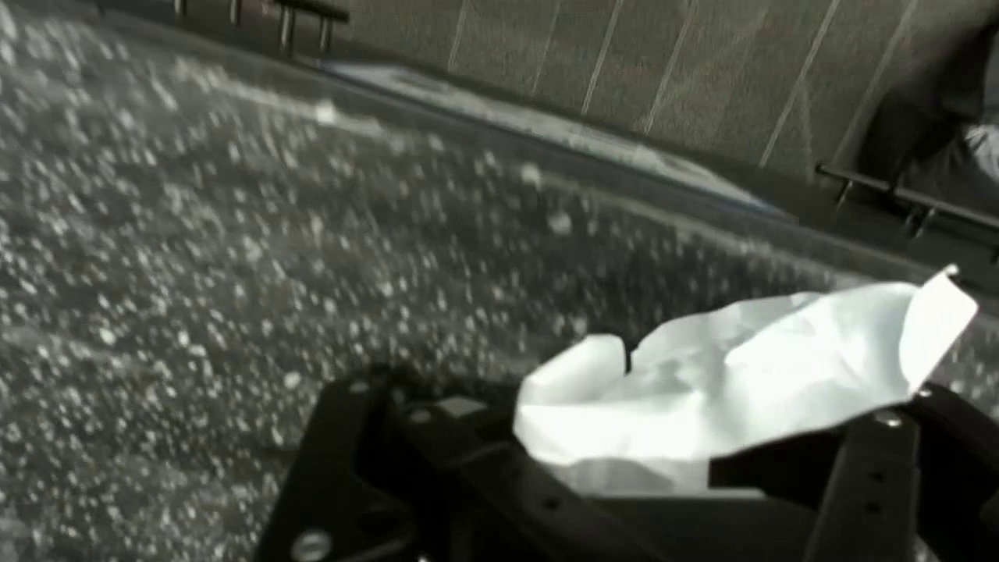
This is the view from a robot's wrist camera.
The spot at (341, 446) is 39 millimeters above the countertop.
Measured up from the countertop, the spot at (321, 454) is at 41 millimeters.
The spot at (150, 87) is 0 millimeters above the countertop.
